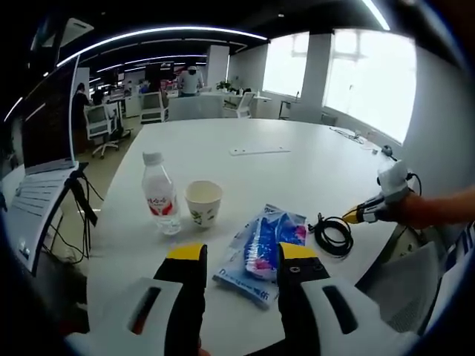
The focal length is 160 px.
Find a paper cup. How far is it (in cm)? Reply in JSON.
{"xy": [203, 194], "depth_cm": 30.7}
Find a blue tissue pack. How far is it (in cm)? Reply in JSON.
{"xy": [248, 267], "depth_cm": 22.5}
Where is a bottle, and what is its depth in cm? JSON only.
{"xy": [157, 185], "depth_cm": 21.2}
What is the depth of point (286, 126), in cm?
111.6
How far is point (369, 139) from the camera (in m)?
1.427
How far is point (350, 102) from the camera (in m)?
1.997
